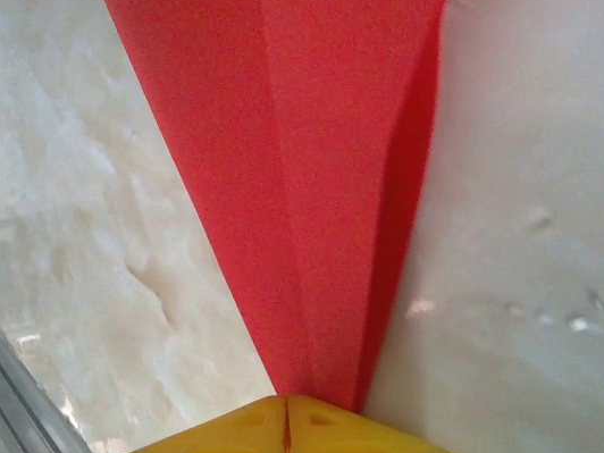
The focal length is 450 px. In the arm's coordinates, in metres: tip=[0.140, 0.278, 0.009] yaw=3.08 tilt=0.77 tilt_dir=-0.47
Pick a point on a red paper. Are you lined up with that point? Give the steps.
Red paper: at (287, 84)
Where the gripper would land if it went straight down: (298, 416)
Offset right in the picture ~ 0.003 m
Offset up in the picture ~ 0.066 m
Picture right, in the arm's axes = (cos(yaw), sin(yaw)) = (cos(3.08), sin(3.08)) = (-0.998, 0.062)
Picture up, in the arm's axes = (-sin(yaw), cos(yaw)) = (-0.062, -0.998)
Move = offset right * picture right + offset up * picture up = 0.003 * (-0.998, 0.062) + 0.066 * (-0.062, -0.998) = (-0.007, -0.066) m
New position = tip + move = (0.140, 0.278) + (-0.007, -0.066) = (0.133, 0.212) m
Distance to move = sqrt((-0.007)**2 + (-0.066)**2) = 0.066 m
Lined up (within 0.02 m)? 0.066 >= 0.02, so no
